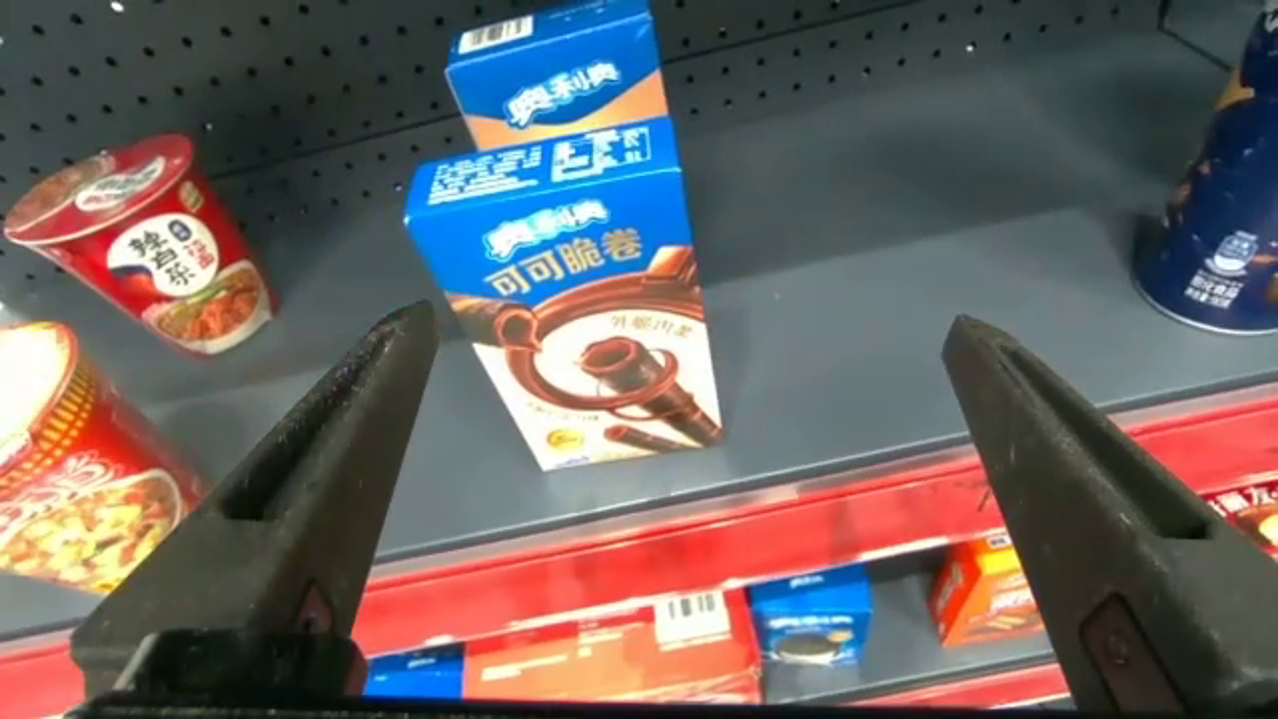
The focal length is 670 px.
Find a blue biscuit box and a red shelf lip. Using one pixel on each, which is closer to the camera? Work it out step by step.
Blue biscuit box: pixel (548, 220), depth ≈ 20.3 cm
Red shelf lip: pixel (899, 508), depth ≈ 29.1 cm
Depths: 20.3 < 29.1
Answer: blue biscuit box
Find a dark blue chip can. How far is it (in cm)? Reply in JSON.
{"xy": [1205, 260], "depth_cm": 28.5}
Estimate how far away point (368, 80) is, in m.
0.424
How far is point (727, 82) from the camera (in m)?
0.457
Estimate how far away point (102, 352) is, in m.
0.432
